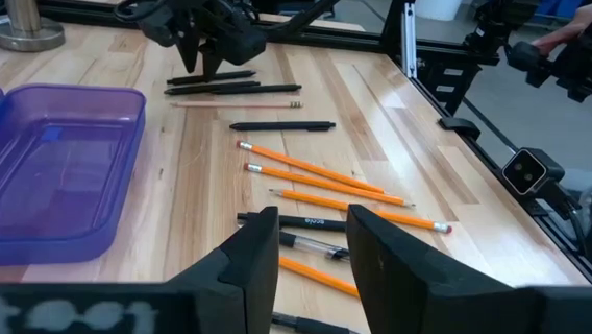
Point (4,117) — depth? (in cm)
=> 33.0 cm
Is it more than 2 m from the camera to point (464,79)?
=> No
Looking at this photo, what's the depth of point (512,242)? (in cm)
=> 35.8 cm
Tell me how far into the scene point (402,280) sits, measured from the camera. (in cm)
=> 7.0 cm
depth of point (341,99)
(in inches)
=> 21.1 in
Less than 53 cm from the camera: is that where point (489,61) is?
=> No
